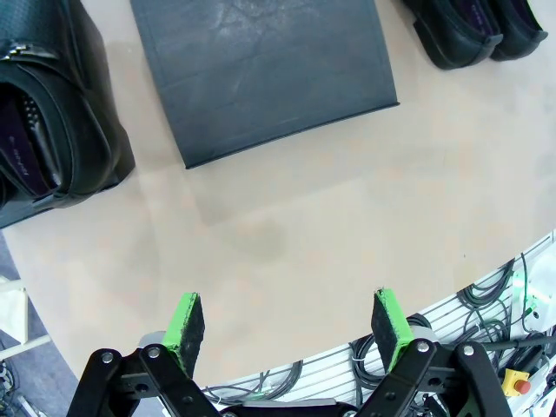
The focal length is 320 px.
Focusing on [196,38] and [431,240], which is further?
[431,240]

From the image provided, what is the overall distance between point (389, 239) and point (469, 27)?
26.9 centimetres

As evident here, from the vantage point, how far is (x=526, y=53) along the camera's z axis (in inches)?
11.20

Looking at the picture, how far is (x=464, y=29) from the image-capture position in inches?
9.98

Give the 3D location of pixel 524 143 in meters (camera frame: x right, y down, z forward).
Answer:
(0.383, -0.104, 0.372)

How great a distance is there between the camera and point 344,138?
1.123ft

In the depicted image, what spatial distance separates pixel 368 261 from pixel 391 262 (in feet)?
0.104

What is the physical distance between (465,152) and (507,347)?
0.582 meters

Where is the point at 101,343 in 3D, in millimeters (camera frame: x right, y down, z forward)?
(-238, 179, 351)

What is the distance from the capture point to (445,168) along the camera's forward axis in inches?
14.26

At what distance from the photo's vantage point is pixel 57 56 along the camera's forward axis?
165 millimetres

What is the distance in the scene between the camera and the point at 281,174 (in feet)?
1.119

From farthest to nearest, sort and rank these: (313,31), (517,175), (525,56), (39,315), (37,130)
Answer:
(517,175)
(39,315)
(525,56)
(313,31)
(37,130)

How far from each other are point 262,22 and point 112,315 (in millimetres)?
371

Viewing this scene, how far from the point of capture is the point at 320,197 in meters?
0.350

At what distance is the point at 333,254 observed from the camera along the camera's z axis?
1.191 feet

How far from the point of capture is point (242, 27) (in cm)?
23.3

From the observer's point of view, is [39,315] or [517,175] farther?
[517,175]

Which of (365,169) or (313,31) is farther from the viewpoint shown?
(365,169)

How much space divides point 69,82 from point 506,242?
1.863 feet

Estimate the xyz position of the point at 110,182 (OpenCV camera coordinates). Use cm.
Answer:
(-15.3, -2.6, 25.9)

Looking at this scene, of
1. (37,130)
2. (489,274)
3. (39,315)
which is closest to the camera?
(37,130)

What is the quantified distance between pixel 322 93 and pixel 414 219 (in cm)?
20.2
